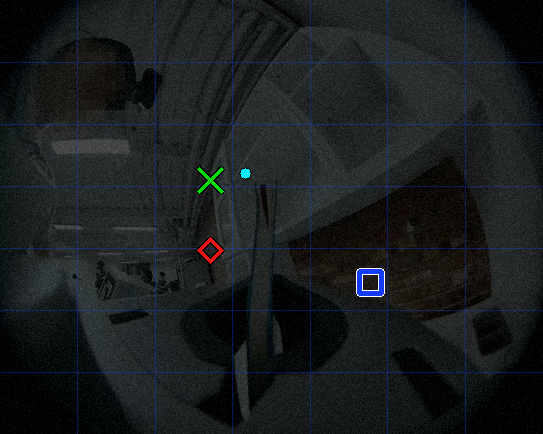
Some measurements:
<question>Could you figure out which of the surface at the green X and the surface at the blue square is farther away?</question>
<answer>the surface at the green X</answer>
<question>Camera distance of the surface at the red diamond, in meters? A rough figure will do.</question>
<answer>~2.3 m</answer>
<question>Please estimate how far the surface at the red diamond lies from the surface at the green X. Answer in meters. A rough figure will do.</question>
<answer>~1.3 m</answer>
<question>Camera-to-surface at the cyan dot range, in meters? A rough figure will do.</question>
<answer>~0.6 m</answer>
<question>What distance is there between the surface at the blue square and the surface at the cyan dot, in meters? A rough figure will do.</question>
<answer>~0.7 m</answer>
